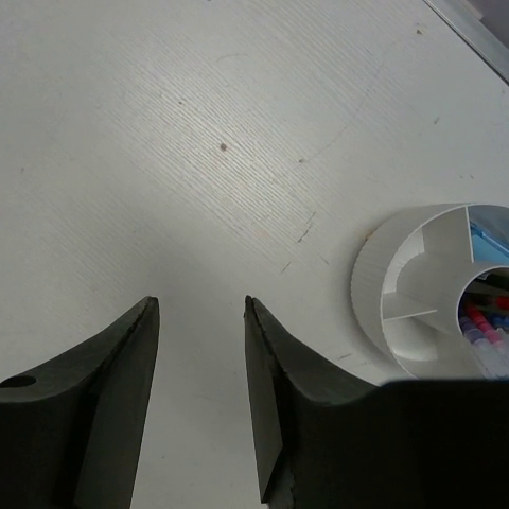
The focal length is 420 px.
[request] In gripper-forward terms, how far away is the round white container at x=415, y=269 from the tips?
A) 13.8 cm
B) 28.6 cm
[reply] A
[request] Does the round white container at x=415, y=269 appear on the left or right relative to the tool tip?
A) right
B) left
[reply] A
